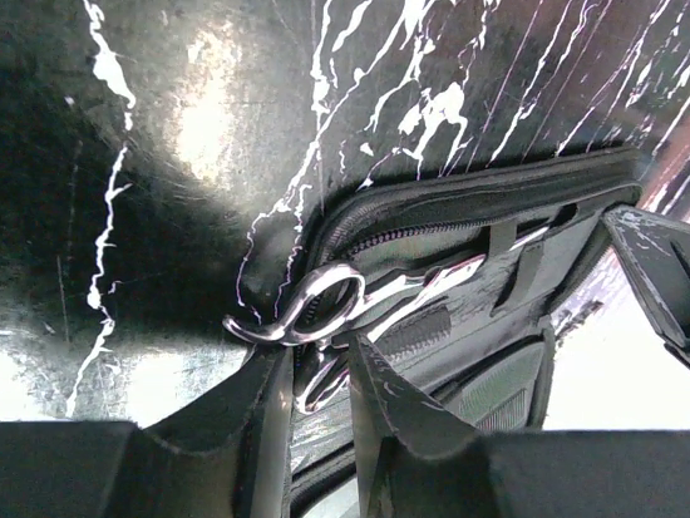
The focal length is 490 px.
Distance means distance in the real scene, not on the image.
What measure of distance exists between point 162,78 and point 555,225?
7.71 inches

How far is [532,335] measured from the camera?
12.57 inches

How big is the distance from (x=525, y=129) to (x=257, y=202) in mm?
110

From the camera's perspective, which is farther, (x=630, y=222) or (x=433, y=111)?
(x=630, y=222)

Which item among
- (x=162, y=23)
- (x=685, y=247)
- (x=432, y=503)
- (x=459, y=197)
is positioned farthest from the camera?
(x=685, y=247)

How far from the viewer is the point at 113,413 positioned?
0.119m

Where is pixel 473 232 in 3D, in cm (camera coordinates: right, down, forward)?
(4.5, -0.9, 17.3)

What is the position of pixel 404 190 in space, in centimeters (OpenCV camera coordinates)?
(1.7, -1.9, 14.0)

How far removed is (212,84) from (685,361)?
0.289 meters

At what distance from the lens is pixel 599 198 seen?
249 mm

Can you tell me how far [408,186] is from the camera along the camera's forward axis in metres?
0.141

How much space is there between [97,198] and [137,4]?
33 millimetres

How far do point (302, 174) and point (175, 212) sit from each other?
0.105 ft

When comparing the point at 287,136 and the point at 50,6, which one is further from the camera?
the point at 287,136

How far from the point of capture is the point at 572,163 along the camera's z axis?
0.703 ft

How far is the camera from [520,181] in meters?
0.185

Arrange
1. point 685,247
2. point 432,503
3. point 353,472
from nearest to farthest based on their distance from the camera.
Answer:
point 432,503, point 353,472, point 685,247

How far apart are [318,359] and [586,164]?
0.157 metres

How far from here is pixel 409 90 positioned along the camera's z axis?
0.124 metres

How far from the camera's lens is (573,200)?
214 mm

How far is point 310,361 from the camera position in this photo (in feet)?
0.481

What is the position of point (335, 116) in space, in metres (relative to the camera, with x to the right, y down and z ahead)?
(-0.002, -0.033, 0.113)

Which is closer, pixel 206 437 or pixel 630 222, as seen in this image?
pixel 206 437
